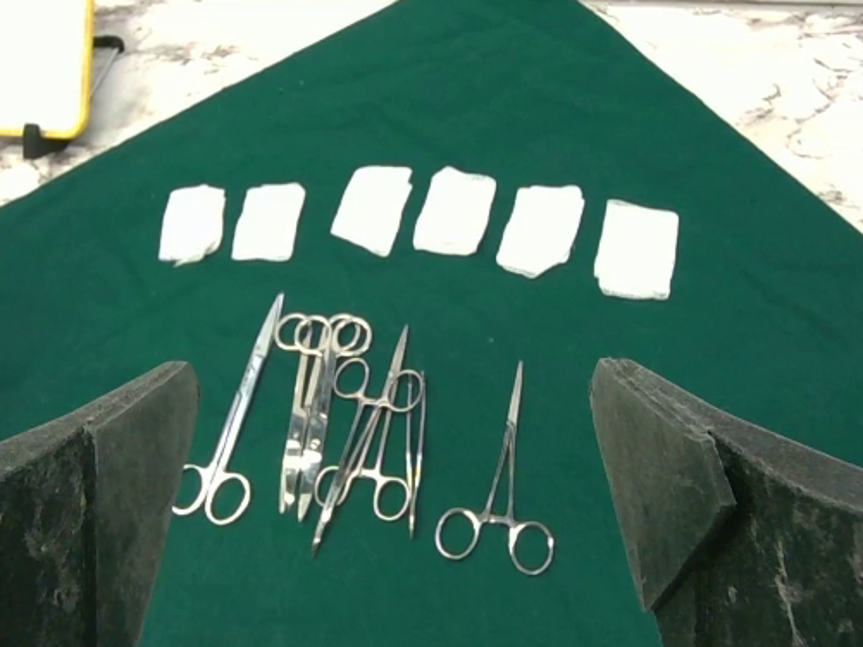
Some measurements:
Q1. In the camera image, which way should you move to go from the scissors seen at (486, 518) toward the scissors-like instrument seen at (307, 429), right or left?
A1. left

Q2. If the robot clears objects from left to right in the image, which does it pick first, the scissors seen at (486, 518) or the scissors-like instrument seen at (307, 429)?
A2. the scissors-like instrument

